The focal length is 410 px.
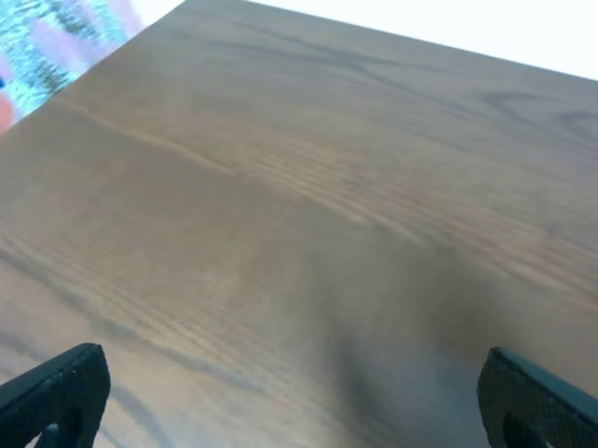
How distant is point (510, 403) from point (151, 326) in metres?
0.309

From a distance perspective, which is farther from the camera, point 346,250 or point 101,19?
point 101,19

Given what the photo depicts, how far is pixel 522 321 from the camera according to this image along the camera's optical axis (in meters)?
0.336

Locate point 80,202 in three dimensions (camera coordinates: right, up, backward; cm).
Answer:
(-22.9, 2.3, -41.8)

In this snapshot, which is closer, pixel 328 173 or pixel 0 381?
pixel 0 381

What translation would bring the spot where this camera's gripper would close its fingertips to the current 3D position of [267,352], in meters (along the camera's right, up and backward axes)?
(-0.023, -0.070, -0.229)

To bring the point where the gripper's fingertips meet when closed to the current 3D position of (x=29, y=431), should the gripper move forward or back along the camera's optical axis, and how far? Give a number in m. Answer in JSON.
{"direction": "back", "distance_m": 0.027}

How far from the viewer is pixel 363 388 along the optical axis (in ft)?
1.005

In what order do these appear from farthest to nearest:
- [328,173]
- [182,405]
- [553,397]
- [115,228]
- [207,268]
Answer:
[328,173] → [115,228] → [207,268] → [182,405] → [553,397]

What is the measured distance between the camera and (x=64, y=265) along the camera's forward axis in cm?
37.4

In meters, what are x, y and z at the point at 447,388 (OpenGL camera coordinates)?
(0.112, -0.125, -0.306)

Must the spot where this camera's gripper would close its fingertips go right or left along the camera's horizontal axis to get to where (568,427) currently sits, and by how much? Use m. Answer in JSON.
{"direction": "right", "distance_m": 0.047}

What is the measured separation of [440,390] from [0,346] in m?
0.357

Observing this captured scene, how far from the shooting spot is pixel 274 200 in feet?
1.362

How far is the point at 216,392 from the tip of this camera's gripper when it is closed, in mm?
240

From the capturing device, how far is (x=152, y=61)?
0.570 metres

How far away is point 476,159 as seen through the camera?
446mm

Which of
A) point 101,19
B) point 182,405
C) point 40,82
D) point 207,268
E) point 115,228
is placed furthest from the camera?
point 101,19

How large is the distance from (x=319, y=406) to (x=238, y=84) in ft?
1.343

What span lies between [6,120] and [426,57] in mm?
726

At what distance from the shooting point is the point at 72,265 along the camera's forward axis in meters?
0.374

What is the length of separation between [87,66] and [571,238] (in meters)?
0.873

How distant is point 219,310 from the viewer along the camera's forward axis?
0.346 metres

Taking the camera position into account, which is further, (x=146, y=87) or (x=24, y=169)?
(x=146, y=87)

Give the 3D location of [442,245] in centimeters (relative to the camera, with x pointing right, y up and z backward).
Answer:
(13.4, -2.0, -38.1)

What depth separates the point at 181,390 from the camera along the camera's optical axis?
12.10 inches

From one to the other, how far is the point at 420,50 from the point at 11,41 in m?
0.676
